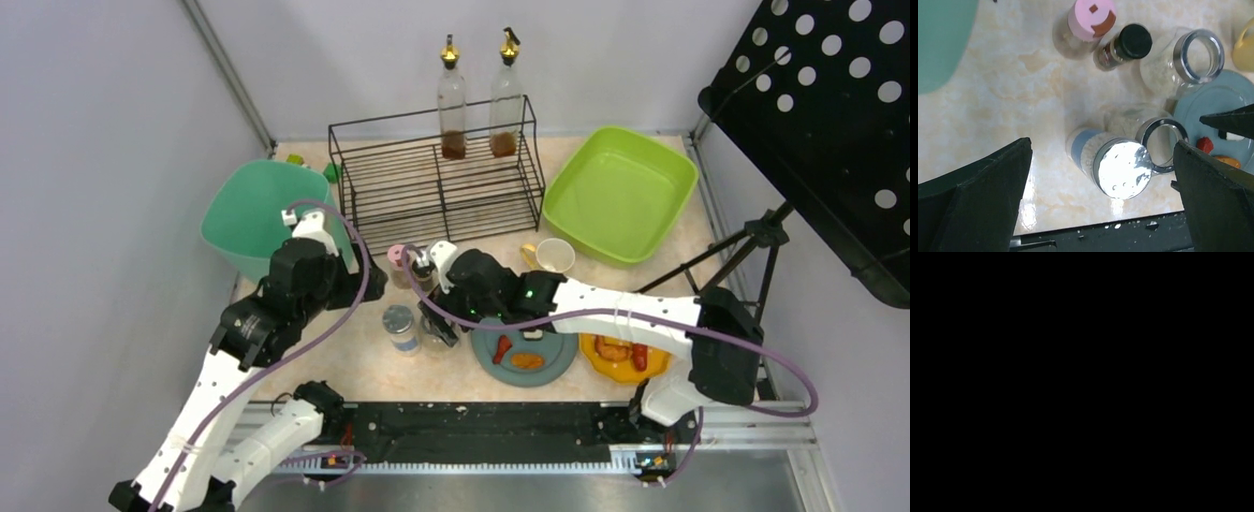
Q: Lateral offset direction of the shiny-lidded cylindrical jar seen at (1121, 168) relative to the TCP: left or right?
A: right
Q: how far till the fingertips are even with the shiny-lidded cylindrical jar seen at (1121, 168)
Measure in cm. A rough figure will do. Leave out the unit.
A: 3
